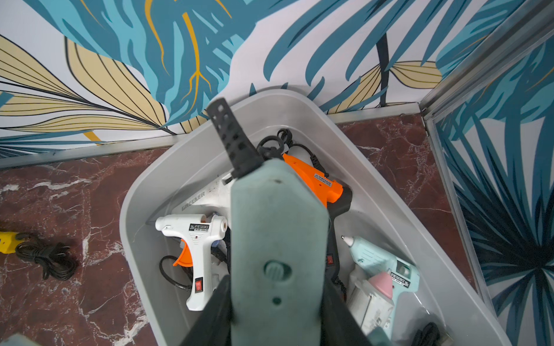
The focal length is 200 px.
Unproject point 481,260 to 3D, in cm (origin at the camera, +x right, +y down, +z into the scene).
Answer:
(36.2, 14.5, 36.2)

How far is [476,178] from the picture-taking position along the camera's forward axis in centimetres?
35.6

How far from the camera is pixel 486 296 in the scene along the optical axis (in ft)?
1.168

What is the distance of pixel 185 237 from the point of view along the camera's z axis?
274 mm

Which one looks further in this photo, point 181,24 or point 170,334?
point 170,334

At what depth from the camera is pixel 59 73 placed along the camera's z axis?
9.92 inches

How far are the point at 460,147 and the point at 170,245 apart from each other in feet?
1.788

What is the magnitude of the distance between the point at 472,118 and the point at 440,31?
173 millimetres

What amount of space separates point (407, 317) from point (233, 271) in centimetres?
35.5

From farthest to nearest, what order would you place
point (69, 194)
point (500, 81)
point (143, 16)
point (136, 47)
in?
1. point (69, 194)
2. point (500, 81)
3. point (136, 47)
4. point (143, 16)

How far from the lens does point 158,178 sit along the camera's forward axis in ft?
0.986

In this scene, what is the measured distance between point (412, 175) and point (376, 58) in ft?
0.643

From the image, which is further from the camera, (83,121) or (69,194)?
(69,194)

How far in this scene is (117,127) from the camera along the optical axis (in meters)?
0.371

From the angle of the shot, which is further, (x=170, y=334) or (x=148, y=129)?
(x=148, y=129)

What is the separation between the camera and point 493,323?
0.228m

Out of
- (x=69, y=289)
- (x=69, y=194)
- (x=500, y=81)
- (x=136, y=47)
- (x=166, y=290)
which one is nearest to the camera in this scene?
(x=136, y=47)

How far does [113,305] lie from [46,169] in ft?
0.975

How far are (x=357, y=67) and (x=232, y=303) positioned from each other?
0.332 meters

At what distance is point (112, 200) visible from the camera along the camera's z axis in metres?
0.372

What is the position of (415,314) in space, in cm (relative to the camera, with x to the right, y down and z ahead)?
(20.7, 19.8, 30.5)

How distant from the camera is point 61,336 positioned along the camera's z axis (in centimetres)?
32.1

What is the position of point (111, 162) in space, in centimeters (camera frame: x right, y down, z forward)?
(-33.0, -2.0, 39.1)
